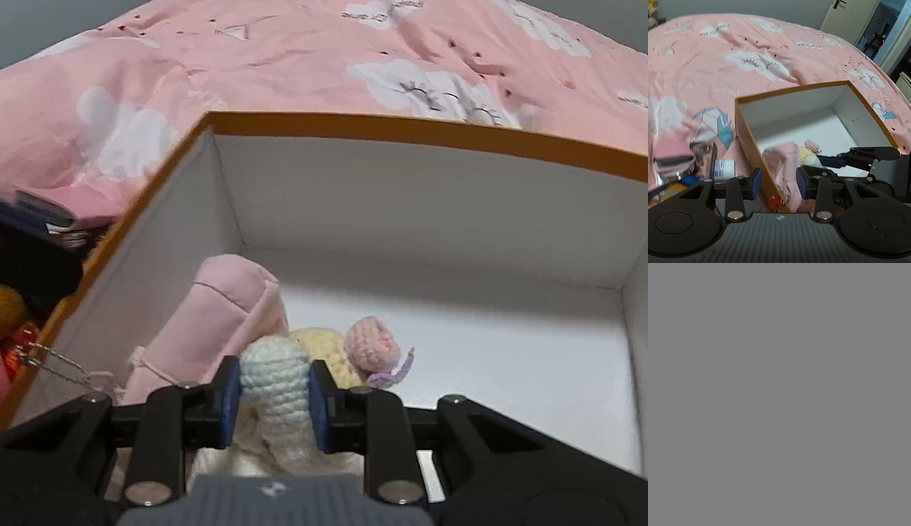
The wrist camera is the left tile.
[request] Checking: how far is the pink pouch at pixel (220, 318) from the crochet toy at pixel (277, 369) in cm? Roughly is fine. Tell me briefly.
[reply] ~4 cm
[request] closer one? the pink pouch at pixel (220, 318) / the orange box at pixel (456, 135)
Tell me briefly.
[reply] The pink pouch, by the look of it.
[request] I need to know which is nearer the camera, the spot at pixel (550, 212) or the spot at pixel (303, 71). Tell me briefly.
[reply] The spot at pixel (550, 212) sits closer.
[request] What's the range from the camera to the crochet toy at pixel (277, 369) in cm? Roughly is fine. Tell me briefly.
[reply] I'd estimate 14 cm.
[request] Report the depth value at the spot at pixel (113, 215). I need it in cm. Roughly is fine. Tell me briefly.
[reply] About 33 cm.
